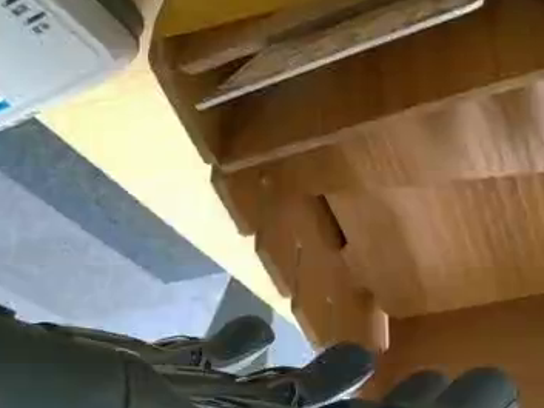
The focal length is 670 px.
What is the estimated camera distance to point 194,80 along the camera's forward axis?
7.35 inches

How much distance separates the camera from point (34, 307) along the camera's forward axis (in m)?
2.201

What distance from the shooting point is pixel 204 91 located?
0.189 metres

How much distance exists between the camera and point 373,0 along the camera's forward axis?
0.154 metres

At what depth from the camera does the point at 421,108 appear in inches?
6.51

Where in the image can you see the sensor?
(2, 23)

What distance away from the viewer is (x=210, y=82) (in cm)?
19.1
